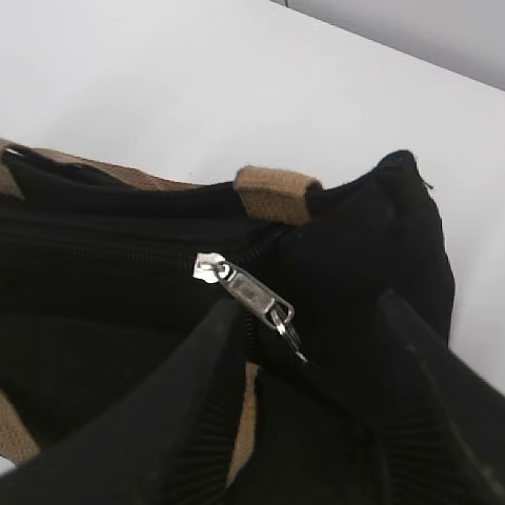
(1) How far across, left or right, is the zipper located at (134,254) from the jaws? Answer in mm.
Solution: 51 mm to the left
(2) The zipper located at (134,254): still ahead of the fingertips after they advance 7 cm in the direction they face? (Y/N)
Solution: N
